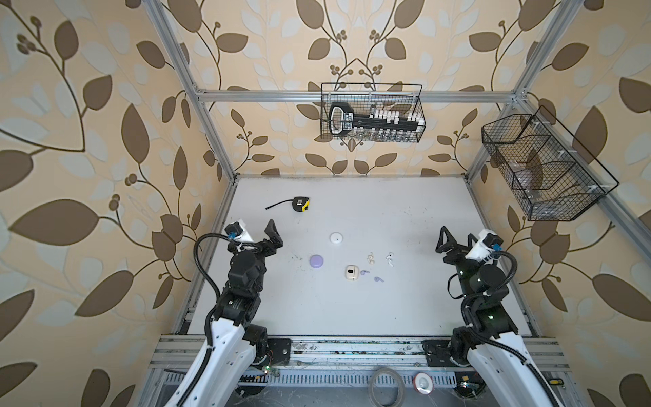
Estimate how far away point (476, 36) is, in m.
0.791
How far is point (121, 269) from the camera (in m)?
0.642
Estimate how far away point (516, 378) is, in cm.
49.9
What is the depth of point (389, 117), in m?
0.828
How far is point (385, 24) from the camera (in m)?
0.772
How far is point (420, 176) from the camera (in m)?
1.241
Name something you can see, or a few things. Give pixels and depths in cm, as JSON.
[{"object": "black yellow tape measure", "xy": [299, 204], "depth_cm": 107.7}, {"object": "purple round earbud case", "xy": [316, 261], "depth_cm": 94.0}, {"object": "grey tape roll", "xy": [374, 375], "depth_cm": 72.7}]
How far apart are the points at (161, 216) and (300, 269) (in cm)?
48.5
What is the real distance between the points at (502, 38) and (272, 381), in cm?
126.0
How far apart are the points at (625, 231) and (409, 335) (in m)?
0.596
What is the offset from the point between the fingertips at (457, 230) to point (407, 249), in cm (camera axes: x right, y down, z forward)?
-8.4, 10.2, 22.9
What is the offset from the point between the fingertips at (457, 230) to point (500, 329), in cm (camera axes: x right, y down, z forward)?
0.3, 19.7, -19.3
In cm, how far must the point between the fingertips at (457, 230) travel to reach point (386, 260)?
29.5
